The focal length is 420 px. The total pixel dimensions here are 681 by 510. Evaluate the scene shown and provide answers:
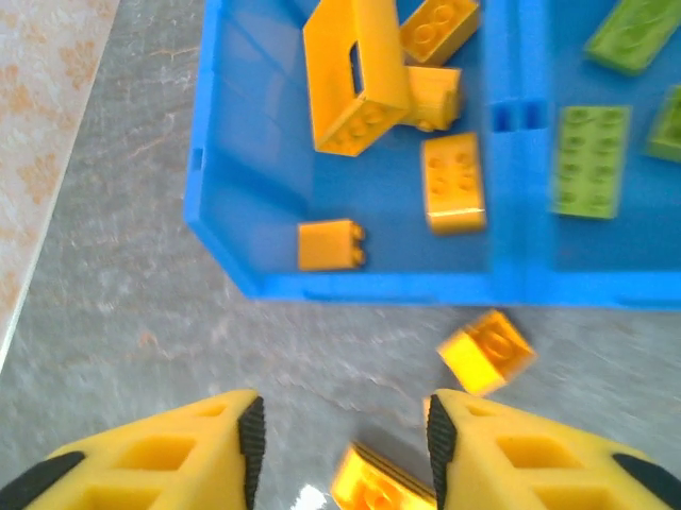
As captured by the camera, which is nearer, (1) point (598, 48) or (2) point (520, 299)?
(2) point (520, 299)

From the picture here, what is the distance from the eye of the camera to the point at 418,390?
0.26 m

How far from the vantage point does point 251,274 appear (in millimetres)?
236

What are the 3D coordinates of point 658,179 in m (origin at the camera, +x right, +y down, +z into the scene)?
(0.171, -0.040, 0.225)

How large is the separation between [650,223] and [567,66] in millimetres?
106

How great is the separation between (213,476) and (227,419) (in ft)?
0.04

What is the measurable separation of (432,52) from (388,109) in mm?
54

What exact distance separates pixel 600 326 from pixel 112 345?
37.1 centimetres

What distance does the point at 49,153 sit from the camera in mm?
479

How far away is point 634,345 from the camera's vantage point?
0.722 feet

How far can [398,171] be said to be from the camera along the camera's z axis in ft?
0.92

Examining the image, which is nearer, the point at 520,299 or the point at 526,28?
the point at 526,28

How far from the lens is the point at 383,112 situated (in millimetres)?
246

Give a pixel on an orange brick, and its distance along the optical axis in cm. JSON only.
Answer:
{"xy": [381, 487], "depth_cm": 23.8}

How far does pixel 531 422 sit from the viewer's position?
0.07 m

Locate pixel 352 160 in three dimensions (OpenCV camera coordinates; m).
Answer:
(0.006, -0.064, 0.294)

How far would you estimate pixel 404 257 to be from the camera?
0.27 metres
